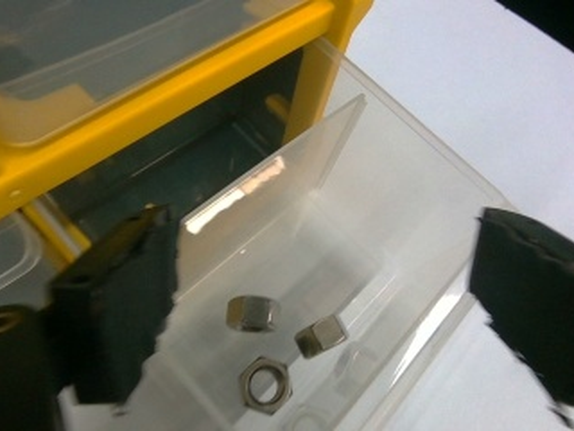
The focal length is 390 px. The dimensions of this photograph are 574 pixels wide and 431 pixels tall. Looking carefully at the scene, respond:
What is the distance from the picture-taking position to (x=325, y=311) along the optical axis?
0.212m

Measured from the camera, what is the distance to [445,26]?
1.135 feet

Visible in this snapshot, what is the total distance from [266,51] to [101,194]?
0.125m

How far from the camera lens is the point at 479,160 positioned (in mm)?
279

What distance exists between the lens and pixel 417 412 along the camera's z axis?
0.196 metres

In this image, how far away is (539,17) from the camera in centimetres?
39.6

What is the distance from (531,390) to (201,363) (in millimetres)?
178

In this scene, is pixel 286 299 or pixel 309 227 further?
pixel 309 227

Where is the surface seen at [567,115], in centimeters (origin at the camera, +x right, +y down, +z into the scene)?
(23.2, -8.2, 31.7)

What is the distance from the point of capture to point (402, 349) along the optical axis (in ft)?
0.350

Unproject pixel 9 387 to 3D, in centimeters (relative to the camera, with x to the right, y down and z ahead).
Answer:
(-3.4, 2.1, 4.7)

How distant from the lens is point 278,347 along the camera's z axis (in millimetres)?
199

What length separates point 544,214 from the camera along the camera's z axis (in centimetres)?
26.7

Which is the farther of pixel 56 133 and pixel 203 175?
pixel 203 175

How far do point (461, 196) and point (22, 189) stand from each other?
5.60 inches

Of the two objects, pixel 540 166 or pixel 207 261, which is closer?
pixel 207 261

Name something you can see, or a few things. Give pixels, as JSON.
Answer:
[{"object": "pulled-out clear drawer", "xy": [409, 207]}]

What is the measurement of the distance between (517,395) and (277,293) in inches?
5.56
